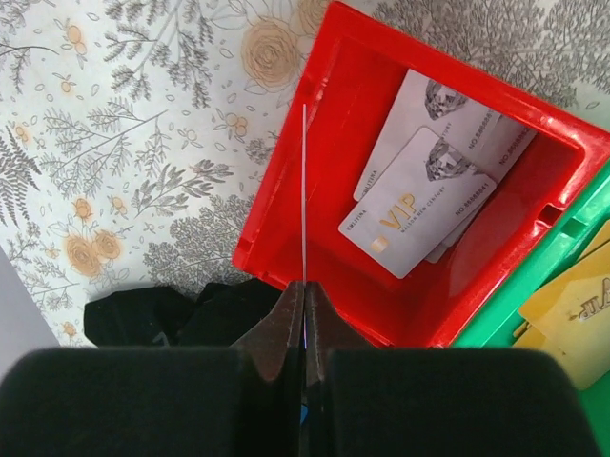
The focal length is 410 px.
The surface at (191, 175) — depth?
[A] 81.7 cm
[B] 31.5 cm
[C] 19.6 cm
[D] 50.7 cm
[B] 31.5 cm
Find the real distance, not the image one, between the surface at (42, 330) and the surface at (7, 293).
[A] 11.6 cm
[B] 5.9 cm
[B] 5.9 cm
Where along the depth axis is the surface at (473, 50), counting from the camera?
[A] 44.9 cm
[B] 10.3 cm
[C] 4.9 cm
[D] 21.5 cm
[D] 21.5 cm
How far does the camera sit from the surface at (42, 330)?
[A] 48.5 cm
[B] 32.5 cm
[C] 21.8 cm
[A] 48.5 cm
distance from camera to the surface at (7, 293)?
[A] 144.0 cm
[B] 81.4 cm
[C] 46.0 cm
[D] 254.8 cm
[C] 46.0 cm
